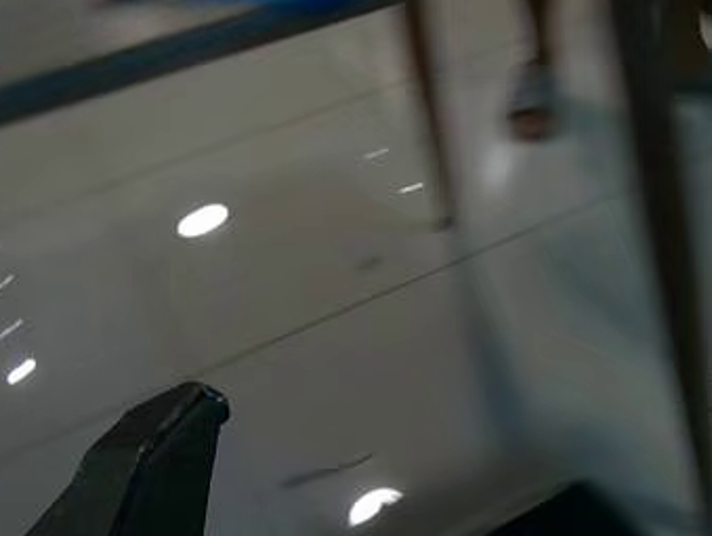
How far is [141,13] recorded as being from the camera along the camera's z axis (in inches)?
15.45

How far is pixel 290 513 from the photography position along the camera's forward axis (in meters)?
1.00

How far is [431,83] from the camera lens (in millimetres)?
1088

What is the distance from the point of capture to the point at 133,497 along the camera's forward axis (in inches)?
3.18

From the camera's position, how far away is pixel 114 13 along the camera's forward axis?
0.40 meters

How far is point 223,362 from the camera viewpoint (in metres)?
1.20

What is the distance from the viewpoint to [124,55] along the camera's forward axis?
0.37 m

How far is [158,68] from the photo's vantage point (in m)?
0.38
